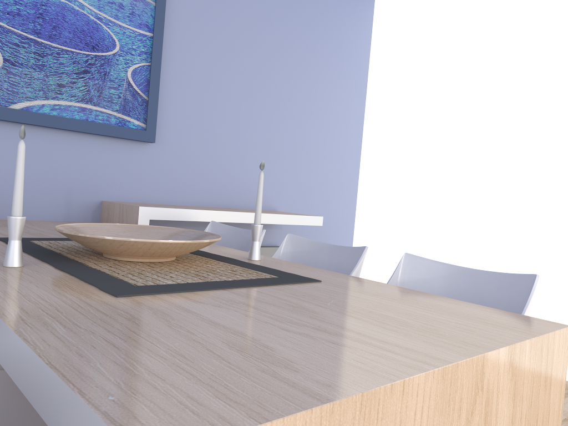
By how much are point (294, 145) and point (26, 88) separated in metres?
1.85

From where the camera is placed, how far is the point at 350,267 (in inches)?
73.4

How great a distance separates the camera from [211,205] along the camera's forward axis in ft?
10.5

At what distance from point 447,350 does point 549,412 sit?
0.41 metres

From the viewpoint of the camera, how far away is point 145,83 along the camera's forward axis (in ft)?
9.08

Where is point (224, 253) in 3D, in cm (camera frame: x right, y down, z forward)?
(-22, 15, 181)

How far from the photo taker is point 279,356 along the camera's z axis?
70cm

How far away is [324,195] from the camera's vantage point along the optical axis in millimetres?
3914

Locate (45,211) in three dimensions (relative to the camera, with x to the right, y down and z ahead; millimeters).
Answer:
(-1227, -10, 2534)

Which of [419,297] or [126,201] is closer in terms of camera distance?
[419,297]

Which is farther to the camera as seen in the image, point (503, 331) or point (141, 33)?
point (141, 33)

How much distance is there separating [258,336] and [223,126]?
8.45 ft

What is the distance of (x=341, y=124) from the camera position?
398 centimetres

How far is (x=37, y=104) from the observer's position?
2.40 metres

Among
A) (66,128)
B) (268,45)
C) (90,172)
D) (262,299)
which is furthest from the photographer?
(268,45)

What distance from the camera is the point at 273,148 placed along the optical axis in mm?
3522

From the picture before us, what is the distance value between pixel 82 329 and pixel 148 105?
88.1 inches

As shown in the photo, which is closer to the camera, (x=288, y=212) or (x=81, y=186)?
(x=81, y=186)

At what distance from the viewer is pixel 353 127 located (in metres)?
4.08

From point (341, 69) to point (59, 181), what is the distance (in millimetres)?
2340

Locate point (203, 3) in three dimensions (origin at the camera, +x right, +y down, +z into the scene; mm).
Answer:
(-500, -1297, 3048)

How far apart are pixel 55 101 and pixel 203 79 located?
37.2 inches

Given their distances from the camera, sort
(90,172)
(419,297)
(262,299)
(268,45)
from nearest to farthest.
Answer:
(262,299)
(419,297)
(90,172)
(268,45)
